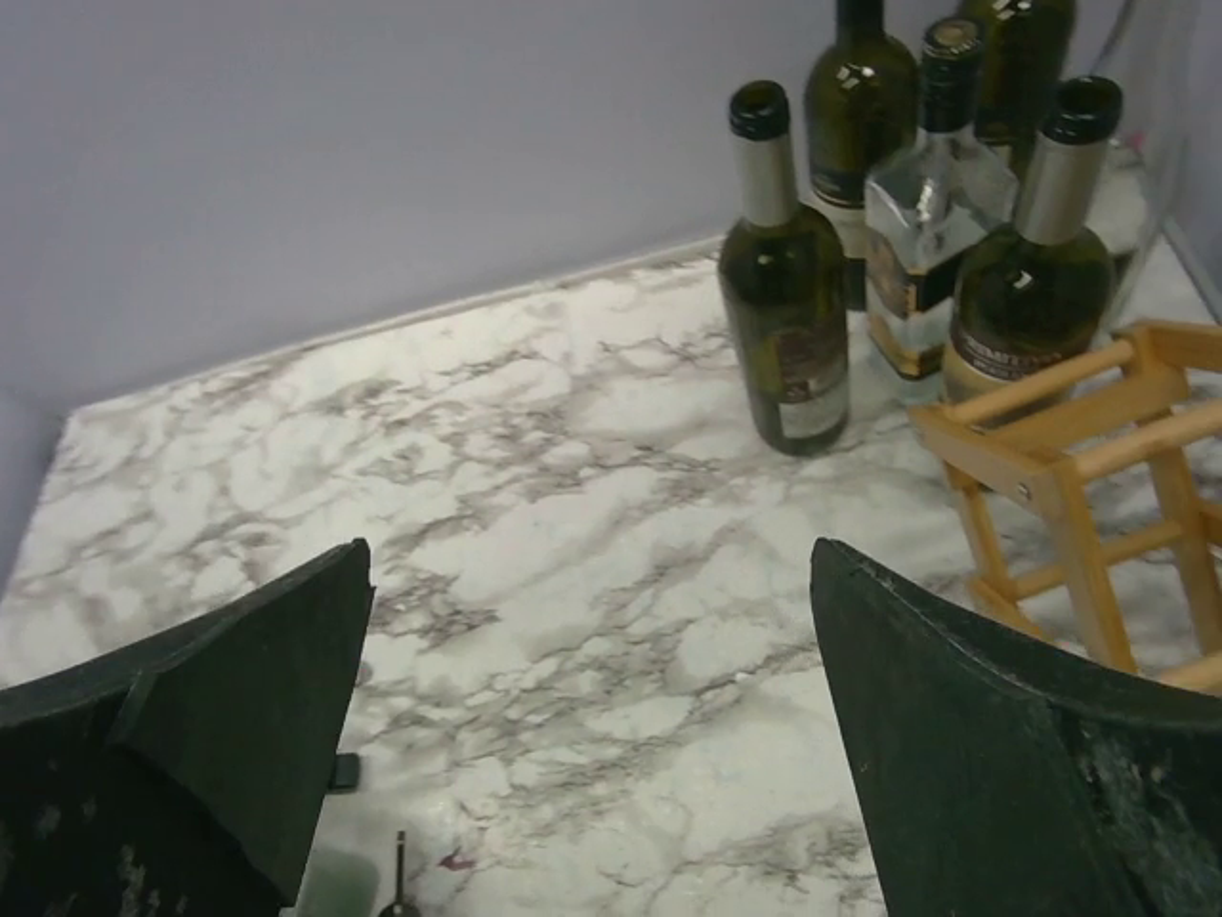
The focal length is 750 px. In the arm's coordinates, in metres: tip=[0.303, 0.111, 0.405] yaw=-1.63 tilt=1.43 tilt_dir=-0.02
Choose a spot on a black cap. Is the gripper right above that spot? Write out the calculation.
Black cap: pixel (757, 106)
Going straight down, the gripper lands at: (791, 806)
Offset right in the image ≈ 0.049 m (measured parallel to the ground, though from here the point appears left of the landing spot)
Offset up in the image ≈ 0.259 m
Image right, in the arm's axes = (cos(yaw), sin(yaw)) = (cos(-1.63), sin(-1.63)) = (-0.059, -0.998)
Image up, in the arm's axes = (-sin(yaw), cos(yaw)) = (0.998, -0.059)
Move = offset right * image right + offset up * image up = 0.049 * (-0.059, -0.998) + 0.259 * (0.998, -0.059) = (0.256, -0.064) m
New position = tip + move = (0.303, 0.111) + (0.256, -0.064) = (0.559, 0.047) m
Length of the move = sqrt(0.256^2 + (-0.064)^2) = 0.264 m
Lined up (within 0.02 m)? 0.264 >= 0.02, so no
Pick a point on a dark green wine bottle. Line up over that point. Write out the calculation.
Dark green wine bottle: pixel (783, 256)
Going straight down, the gripper lands at: (791, 806)
Offset right in the image ≈ 0.049 m
Offset up in the image ≈ 0.248 m
Image right, in the arm's axes = (cos(yaw), sin(yaw)) = (cos(-1.63), sin(-1.63)) = (-0.059, -0.998)
Image up, in the arm's axes = (-sin(yaw), cos(yaw)) = (0.998, -0.059)
Move = offset right * image right + offset up * image up = 0.049 * (-0.059, -0.998) + 0.248 * (0.998, -0.059) = (0.245, -0.064) m
New position = tip + move = (0.303, 0.111) + (0.245, -0.064) = (0.548, 0.047) m
Length of the move = sqrt(0.245^2 + (-0.064)^2) = 0.253 m
Lined up to begin with (within 0.02 m)? 0.253 >= 0.02, so no
